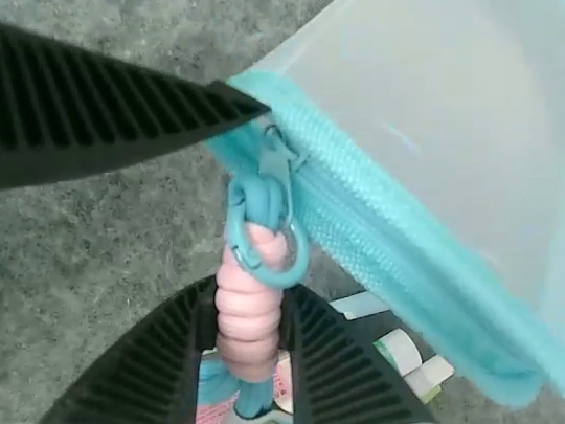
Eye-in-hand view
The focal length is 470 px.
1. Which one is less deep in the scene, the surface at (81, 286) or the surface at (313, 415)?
surface at (313, 415)
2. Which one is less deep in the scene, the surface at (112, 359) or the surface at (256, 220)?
surface at (112, 359)
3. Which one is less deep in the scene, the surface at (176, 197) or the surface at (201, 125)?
surface at (201, 125)
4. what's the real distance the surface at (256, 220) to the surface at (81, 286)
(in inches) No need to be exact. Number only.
5
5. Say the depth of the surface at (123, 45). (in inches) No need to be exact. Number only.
9
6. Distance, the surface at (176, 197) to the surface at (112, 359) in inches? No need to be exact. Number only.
5
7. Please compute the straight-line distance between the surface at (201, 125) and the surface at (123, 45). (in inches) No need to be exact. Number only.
5
